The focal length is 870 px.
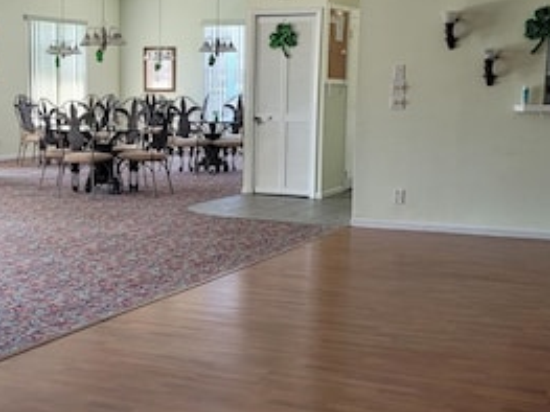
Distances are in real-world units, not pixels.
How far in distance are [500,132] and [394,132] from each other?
0.78 meters

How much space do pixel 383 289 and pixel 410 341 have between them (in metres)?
1.01

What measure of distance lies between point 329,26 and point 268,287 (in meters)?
4.36

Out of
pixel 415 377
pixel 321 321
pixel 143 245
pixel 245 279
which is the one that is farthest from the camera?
pixel 143 245

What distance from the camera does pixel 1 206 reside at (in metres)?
7.95

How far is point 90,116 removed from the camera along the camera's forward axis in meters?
9.86

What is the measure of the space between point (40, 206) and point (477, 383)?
5366mm

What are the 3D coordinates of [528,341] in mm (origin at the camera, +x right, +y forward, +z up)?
(1121, 4205, -612)

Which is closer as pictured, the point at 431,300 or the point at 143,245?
the point at 431,300

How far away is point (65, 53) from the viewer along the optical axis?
12.7 m

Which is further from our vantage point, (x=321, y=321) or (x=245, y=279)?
(x=245, y=279)

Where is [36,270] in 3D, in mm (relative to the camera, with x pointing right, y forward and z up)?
(-1481, 5270, -410)

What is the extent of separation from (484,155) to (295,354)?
358cm

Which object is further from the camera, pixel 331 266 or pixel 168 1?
pixel 168 1

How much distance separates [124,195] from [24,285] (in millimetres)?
4016

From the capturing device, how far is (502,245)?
21.7 feet

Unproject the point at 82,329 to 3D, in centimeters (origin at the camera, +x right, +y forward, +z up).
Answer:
(-91, 406, -59)

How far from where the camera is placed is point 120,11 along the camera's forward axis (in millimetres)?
15563

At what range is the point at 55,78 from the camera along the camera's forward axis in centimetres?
1389

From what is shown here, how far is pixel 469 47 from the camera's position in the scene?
685 centimetres

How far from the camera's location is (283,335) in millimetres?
4117

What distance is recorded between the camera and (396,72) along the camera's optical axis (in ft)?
23.2

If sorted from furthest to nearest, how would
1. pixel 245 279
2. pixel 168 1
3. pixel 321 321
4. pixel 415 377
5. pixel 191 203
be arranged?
pixel 168 1, pixel 191 203, pixel 245 279, pixel 321 321, pixel 415 377
